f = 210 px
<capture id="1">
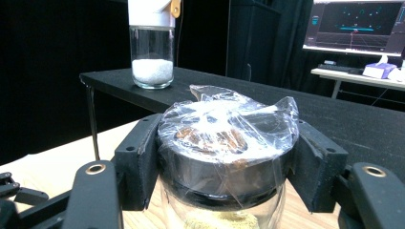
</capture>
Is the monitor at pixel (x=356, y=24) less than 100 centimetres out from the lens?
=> no
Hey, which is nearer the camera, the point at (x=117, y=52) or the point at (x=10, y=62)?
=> point at (x=10, y=62)
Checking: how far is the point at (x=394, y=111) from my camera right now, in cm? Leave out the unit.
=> 26.2
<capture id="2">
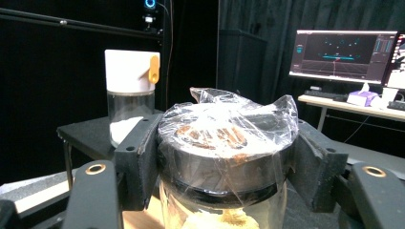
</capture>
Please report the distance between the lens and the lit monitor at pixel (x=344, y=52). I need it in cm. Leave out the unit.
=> 147.3
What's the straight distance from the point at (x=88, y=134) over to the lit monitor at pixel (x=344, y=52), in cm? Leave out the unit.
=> 172.4
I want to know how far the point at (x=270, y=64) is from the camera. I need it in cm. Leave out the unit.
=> 203.1
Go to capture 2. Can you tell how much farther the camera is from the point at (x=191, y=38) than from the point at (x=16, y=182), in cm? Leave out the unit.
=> 42.6
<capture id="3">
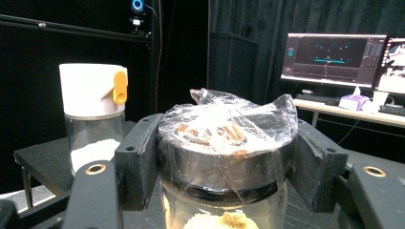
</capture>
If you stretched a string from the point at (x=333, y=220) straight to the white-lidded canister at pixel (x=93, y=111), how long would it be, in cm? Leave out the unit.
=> 25.7
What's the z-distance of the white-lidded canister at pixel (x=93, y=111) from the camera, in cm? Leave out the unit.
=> 20.1
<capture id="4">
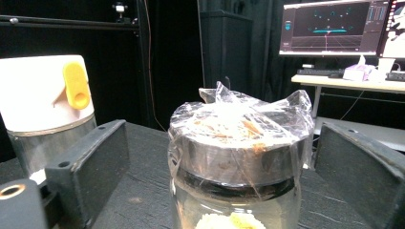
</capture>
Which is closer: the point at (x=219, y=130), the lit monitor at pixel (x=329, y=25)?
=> point at (x=219, y=130)
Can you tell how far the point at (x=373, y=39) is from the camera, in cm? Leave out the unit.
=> 130.6
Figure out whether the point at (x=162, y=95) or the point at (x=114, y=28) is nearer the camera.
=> point at (x=114, y=28)
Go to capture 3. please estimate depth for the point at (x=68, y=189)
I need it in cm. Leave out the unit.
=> 22.0
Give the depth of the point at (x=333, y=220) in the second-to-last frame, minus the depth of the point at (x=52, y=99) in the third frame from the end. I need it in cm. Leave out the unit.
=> -88.2
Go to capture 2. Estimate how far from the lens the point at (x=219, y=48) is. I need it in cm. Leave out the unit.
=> 157.6
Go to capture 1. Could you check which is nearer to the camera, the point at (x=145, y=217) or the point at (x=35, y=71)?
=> point at (x=145, y=217)
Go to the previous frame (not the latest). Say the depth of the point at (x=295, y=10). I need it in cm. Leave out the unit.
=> 177.4
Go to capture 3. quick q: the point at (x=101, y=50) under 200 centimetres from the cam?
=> yes
